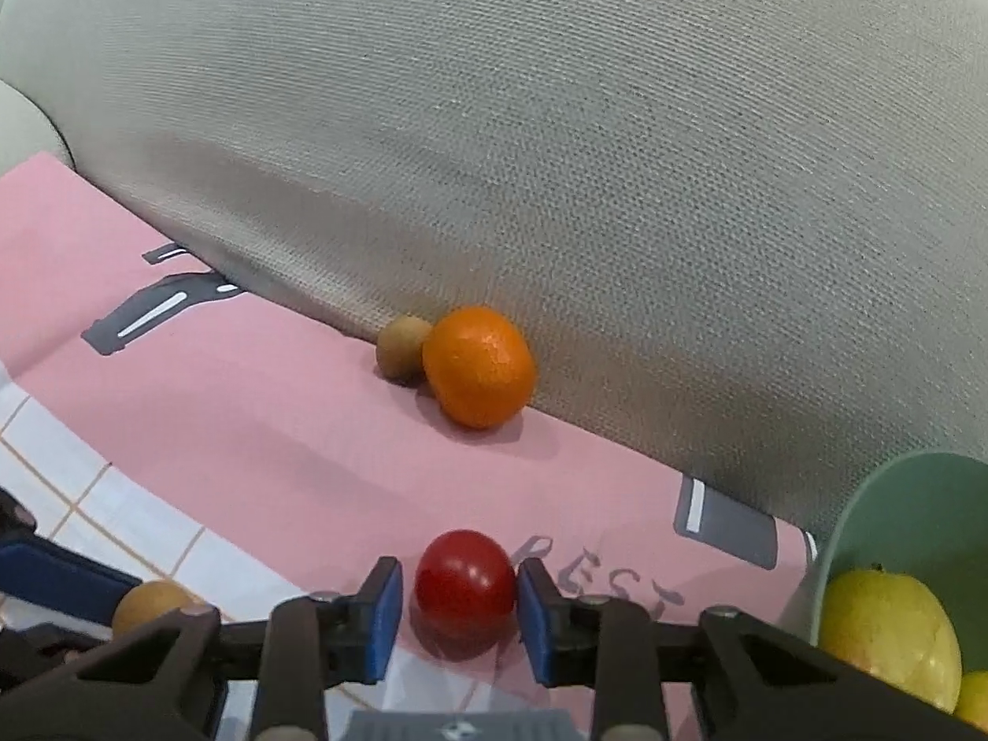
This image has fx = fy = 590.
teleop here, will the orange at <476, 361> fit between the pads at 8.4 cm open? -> yes
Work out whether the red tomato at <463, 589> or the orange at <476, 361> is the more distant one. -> orange
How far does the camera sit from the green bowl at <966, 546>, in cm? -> 15.8
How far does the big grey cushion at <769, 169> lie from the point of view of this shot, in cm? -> 17.5
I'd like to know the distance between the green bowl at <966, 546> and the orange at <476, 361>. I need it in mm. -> 200
